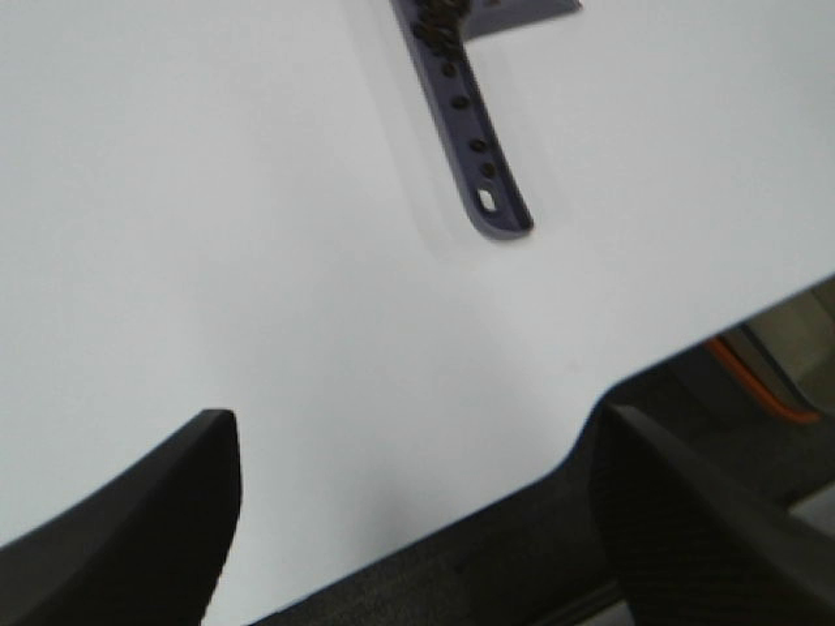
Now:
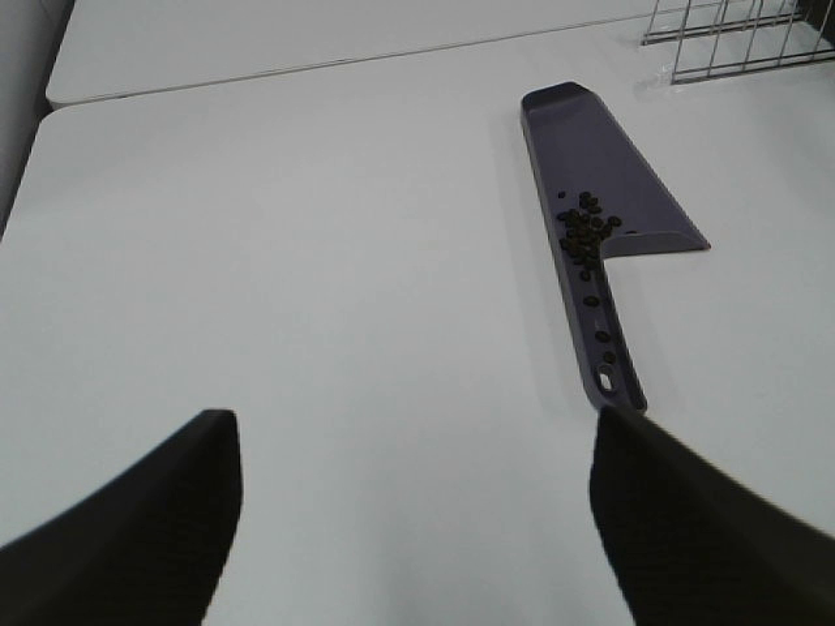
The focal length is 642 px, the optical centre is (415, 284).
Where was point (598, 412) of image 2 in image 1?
[484, 238]
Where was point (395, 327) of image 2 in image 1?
[235, 178]
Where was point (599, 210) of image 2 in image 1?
out of view
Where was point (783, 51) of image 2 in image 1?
out of view
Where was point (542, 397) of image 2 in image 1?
[420, 229]
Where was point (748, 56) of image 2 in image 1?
out of view
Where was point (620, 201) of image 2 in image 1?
out of view
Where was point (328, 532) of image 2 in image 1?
hidden
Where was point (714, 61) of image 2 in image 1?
out of view
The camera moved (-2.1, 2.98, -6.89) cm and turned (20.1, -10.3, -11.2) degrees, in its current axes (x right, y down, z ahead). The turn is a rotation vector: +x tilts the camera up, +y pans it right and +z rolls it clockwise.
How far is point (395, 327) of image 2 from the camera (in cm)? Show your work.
Same point in image 1: (235, 178)
Lens distortion: small
Corrected for the turn = (235, 178) rotated by (-20.1, 10.3, 11.2) degrees = (357, 384)
Shift in y = 384 - 327 = 57 px
Pixels from centre = 384 - 284 = 100 px
Depth = (focal length * move down - pixels from centre * move ahead) / shift = (642 * 2.98 - 100 * (-6.89)) / 57 = (1913.16 - (-689)) / 57 = 2602.16 / 57 = 45.7 cm
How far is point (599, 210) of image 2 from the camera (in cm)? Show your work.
Same point in image 1: out of view, so can't triangulate
Depth: about 52.3 cm
